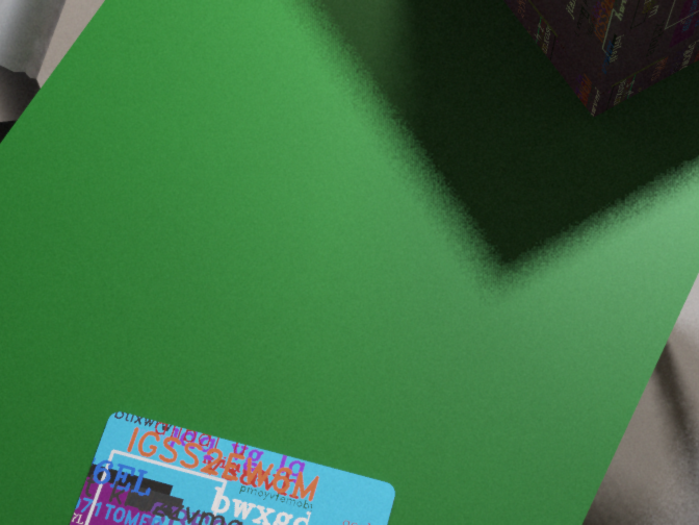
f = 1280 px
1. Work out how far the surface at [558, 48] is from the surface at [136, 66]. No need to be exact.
Estimated: 14 centimeters.
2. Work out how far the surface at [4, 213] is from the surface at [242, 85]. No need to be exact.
Estimated: 9 centimeters.
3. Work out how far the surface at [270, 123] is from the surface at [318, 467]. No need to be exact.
Estimated: 11 centimeters.
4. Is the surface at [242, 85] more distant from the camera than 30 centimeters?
yes
